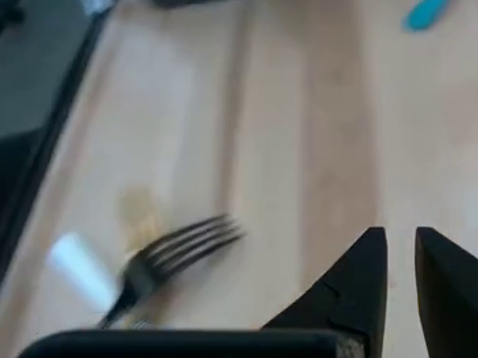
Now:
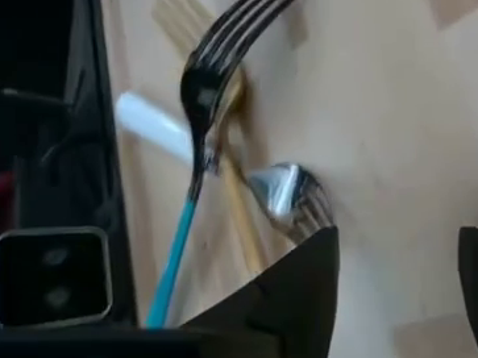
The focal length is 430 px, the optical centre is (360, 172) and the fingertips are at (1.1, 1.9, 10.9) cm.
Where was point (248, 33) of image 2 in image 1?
[186, 260]
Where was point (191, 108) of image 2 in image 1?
[127, 283]
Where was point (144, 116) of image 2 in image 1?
[77, 259]
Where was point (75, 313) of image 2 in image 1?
out of view
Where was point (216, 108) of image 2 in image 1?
[149, 295]
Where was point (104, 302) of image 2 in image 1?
out of view
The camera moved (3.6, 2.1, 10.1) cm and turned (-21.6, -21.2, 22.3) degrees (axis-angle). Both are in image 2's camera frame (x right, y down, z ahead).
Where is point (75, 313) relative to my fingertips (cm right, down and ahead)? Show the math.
In image 1: out of view, so can't triangulate
Depth by eye ≈ 18.4 cm
Right of the camera ≈ -12.4 cm
Down from the camera ≈ 6.2 cm
Offset = (right, down, depth) - fingertips = (-12.4, 6.2, 18.4) - (1.1, 1.9, 10.9) = (-13.5, 4.3, 7.5) cm
Between the fingers? no
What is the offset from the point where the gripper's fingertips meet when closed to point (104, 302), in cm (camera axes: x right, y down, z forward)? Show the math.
In image 1: out of view, so can't triangulate
Depth by eye ≈ 19.3 cm
Right of the camera = (x - centre x) × depth / focal length = (104 - 360) × 19.3 / 430 = -11.5 cm
Down from the camera = (y - centre y) × depth / focal length = (302 - 172) × 19.3 / 430 = 5.8 cm
Offset = (right, down, depth) - fingertips = (-11.5, 5.8, 19.3) - (1.1, 1.9, 10.9) = (-12.6, 3.9, 8.4) cm
Between the fingers? no
